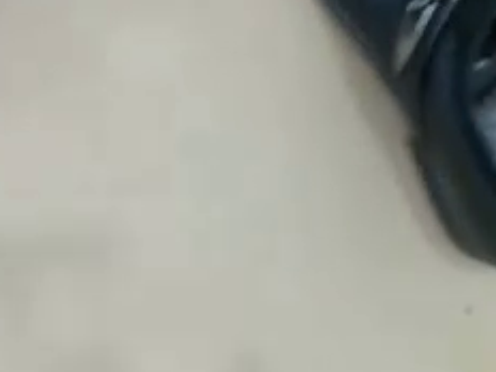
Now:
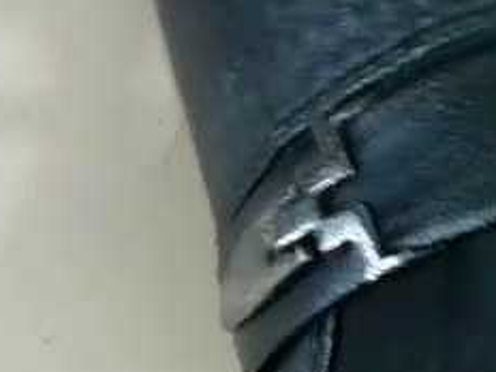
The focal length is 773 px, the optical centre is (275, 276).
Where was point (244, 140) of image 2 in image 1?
[386, 23]
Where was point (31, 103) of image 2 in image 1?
[263, 67]
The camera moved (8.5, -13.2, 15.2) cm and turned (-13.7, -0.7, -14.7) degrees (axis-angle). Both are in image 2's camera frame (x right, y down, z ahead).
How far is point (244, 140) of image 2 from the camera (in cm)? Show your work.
Match in image 1: (386, 23)
Lens distortion: too large to triangulate
Depth by eye ≈ 11.2 cm
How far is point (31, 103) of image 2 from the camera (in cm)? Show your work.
Match in image 1: (263, 67)
Lens distortion: too large to triangulate
Depth by eye ≈ 15.7 cm
